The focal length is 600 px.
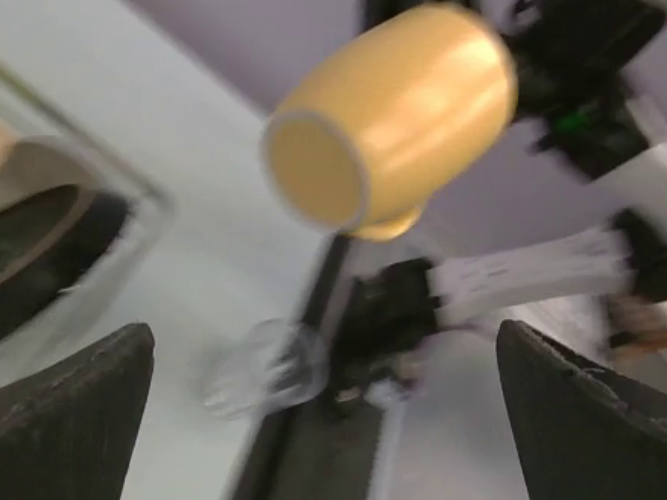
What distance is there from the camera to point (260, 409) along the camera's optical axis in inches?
23.38

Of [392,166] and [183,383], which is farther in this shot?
[183,383]

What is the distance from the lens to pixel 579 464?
0.10 m

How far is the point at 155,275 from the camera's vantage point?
2.034 ft

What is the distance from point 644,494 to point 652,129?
1.364 ft

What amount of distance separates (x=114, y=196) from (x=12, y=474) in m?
0.35

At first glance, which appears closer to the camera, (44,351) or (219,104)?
(44,351)

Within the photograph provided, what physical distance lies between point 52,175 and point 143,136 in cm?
26.3

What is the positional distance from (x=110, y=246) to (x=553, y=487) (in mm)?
323

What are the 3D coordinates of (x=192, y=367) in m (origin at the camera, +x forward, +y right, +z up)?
(0.593, -0.142, -0.118)

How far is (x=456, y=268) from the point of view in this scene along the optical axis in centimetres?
64.9

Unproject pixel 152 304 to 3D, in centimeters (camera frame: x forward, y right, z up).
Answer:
(60.0, -18.4, -5.6)

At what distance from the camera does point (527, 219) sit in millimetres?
955

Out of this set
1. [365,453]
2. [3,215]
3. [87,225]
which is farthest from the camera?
[365,453]

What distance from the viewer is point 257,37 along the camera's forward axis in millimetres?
846

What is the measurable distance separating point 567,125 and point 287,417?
1.331ft

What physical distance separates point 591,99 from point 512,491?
60.4 centimetres

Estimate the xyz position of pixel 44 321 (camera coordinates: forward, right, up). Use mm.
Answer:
(521, -256, -63)

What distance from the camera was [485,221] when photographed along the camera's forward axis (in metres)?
0.97

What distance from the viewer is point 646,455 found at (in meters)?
0.08

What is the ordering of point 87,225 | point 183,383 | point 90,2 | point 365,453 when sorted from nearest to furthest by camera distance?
point 87,225
point 183,383
point 365,453
point 90,2

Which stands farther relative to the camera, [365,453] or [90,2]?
[90,2]

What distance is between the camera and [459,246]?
1.02 m
